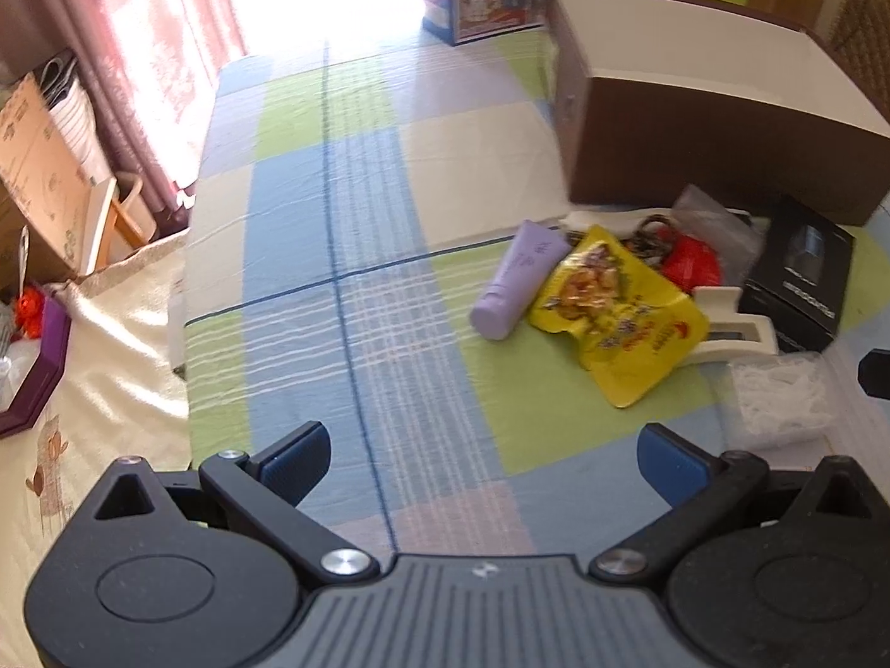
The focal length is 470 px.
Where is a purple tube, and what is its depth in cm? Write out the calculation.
Pixel: (519, 278)
Endpoints: (498, 264), (537, 292)
Apparent size = √((537 − 498)² + (292 − 264)²) = 48 px
Actual size ≈ 3.2 cm
Depth = focal length × actual size ÷ apparent size = 470 × 3.2 ÷ 48 = 31.3 cm
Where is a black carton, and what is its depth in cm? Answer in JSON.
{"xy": [796, 284], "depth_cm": 28.2}
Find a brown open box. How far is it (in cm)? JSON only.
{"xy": [715, 157], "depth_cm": 32.5}
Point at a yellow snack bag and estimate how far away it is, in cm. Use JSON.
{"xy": [615, 314], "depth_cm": 28.4}
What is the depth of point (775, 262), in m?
0.293
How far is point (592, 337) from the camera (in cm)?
29.1
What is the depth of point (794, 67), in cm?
45.5
